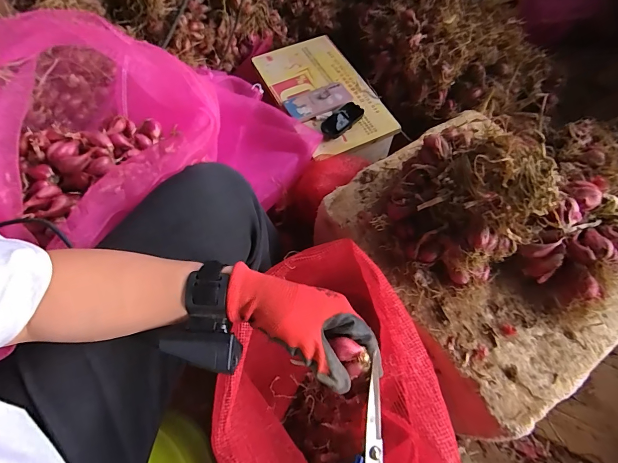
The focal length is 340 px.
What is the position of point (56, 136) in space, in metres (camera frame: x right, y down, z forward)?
(-0.357, -0.134, 0.488)

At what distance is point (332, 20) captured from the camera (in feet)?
3.71

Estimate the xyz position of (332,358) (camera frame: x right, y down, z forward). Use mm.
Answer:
(21, 115, 312)

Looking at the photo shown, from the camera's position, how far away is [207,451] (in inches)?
25.96

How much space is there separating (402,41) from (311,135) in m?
0.39

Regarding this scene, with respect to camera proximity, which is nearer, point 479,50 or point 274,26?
point 479,50

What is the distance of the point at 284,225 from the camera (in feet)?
2.79

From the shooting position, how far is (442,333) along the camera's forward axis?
1.643 ft

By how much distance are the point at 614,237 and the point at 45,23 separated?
73.0 centimetres

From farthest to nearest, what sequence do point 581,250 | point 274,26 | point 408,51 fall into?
point 274,26 → point 408,51 → point 581,250

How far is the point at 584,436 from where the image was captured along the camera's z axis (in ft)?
2.38

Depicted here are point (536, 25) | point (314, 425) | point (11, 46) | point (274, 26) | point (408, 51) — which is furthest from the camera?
point (536, 25)

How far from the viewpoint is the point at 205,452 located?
2.148 feet

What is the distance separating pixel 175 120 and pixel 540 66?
104.6 cm

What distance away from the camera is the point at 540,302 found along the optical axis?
527 millimetres

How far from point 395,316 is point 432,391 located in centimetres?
9.0

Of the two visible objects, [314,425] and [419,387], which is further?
[314,425]

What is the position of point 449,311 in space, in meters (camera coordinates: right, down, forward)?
(0.211, 0.120, 0.516)

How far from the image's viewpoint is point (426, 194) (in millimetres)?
507

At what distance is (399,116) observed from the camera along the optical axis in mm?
1009

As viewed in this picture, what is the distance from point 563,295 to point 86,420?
2.067ft

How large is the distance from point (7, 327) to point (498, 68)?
118.7cm

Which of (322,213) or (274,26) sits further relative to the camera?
(274,26)
